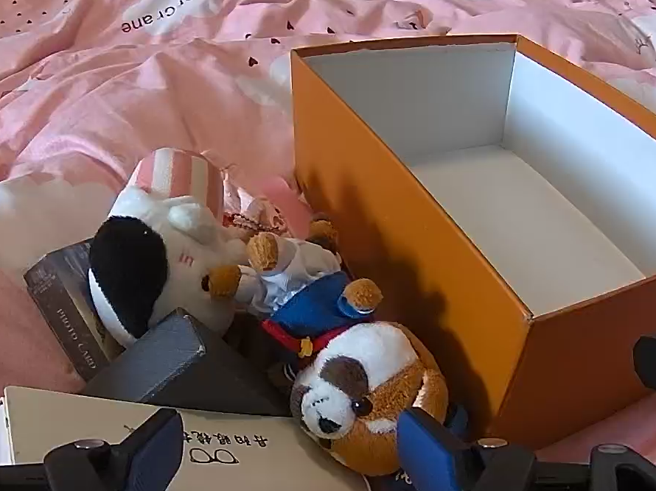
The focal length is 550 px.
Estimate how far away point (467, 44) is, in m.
0.419
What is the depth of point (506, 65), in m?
0.440
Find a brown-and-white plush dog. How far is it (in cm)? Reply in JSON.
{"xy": [350, 400], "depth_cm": 21.7}
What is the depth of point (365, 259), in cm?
33.8
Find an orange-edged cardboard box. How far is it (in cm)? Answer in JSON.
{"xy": [526, 217], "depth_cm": 41.7}
